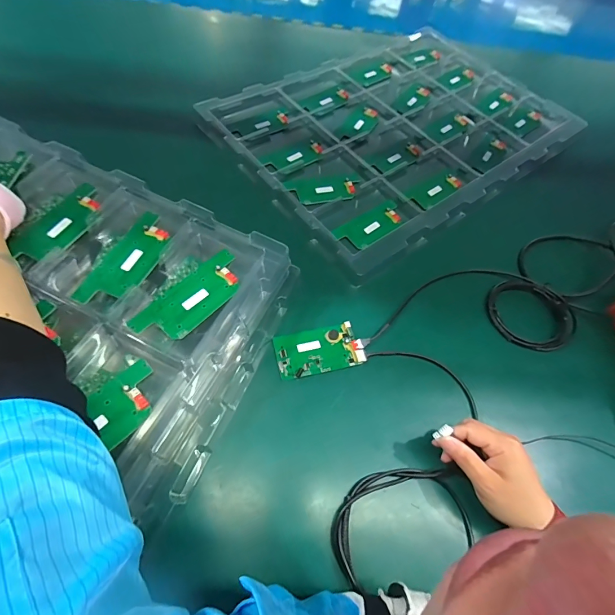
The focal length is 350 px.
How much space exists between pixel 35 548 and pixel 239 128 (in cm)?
66.7

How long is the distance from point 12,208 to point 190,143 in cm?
44.2

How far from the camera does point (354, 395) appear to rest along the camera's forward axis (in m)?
0.442

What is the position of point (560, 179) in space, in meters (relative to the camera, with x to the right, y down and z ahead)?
(0.496, -0.251, 0.692)

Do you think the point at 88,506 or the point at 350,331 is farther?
the point at 350,331

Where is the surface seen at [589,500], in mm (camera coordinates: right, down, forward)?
(331, 227, 414)

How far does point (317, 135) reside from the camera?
66.7cm

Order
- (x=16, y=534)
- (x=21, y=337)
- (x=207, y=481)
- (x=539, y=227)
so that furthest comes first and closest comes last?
(x=539, y=227), (x=207, y=481), (x=21, y=337), (x=16, y=534)

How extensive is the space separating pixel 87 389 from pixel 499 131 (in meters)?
0.828

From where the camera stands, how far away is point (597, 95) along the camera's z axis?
1.011 metres

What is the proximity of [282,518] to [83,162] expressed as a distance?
1.626ft

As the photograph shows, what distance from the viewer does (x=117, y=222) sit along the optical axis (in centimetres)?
45.0

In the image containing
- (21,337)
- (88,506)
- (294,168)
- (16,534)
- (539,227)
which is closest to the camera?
(16,534)

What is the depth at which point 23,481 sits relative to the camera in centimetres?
17.4

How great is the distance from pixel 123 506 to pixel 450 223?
1.887 ft

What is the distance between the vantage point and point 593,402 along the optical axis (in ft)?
1.503

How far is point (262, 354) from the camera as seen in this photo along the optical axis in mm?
446

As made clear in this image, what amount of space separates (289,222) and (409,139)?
324mm

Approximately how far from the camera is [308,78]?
0.745 meters

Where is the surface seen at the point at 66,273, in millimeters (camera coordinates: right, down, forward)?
(-277, -39, 405)

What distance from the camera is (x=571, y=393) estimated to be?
463 millimetres

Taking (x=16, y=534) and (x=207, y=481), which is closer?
(x=16, y=534)

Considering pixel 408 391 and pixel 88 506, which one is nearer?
pixel 88 506
